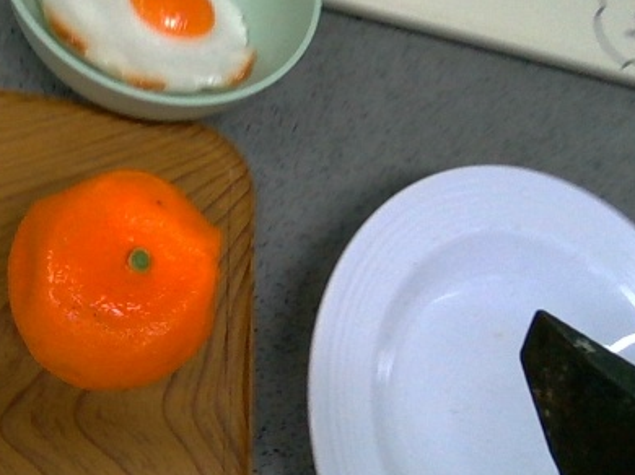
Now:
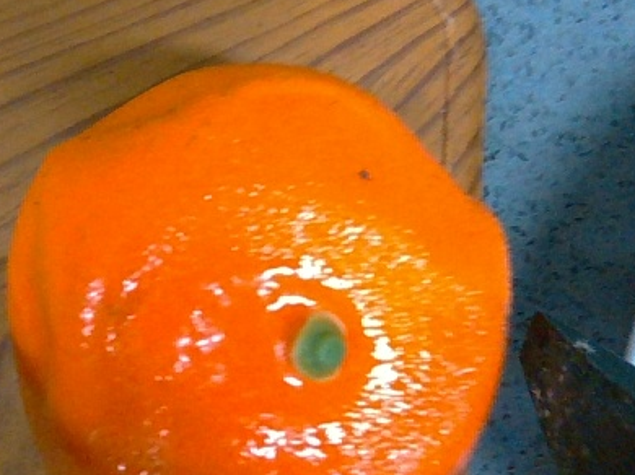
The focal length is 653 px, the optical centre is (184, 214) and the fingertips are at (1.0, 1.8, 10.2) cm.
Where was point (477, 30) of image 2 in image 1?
[247, 177]
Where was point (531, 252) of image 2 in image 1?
[288, 298]
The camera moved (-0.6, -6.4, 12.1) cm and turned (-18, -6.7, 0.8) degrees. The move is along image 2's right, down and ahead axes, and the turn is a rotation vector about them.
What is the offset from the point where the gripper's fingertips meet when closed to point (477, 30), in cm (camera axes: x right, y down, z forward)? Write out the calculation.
In image 1: (247, 177)
Lens distortion: small
Corrected for the turn = (247, 177) rotated by (18, 6.7, -0.8) degrees = (331, -45)
Disparity in x = 331 − 477 = -146 px
Pixels from centre = 331 − 184 = 147 px
Depth = (focal length × move right − pixels from centre × move ahead) / disparity = (653 × (-0.6) − 147 × 12.1) / (-146) = (-391.8 − 1778.7) / (-146) = -2170.5 / (-146) = 14.9 cm
Right of the camera ≈ 6.8 cm
Down from the camera ≈ -4.3 cm
From the fingertips = (right, down, depth) − fingertips = (6.8, -4.3, 14.9) − (1.0, 1.8, 10.2) = (5.8, -6.1, 4.7) cm
Between the fingers? no
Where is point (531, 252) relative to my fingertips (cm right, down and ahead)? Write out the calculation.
In image 1: (288, 298)
Lens distortion: small
Corrected for the turn = (288, 298) rotated by (18, 6.7, -0.8) degrees = (370, 88)
Disparity in y = 88 − 252 = -164 px
Pixels from centre = 88 − 214 = -126 px
Depth = (focal length × move down − pixels from centre × move ahead) / disparity = (653 × (-6.4) − (-126) × 12.1) / (-164) = (-4179.2 − (-1524.6)) / (-164) = -2654.6 / (-164) = 16.2 cm
Right of the camera = (x − centre x) × depth / focal length = (531 − 184) × 16.2 / 653 = 8.6 cm
Down from the camera = (y − centre y) × depth / focal length = (252 − 214) × 16.2 / 653 = 0.9 cm
From the fingertips = (right, down, depth) − fingertips = (8.6, 0.9, 16.2) − (1.0, 1.8, 10.2) = (7.6, -0.9, 6.0) cm
Between the fingers? no
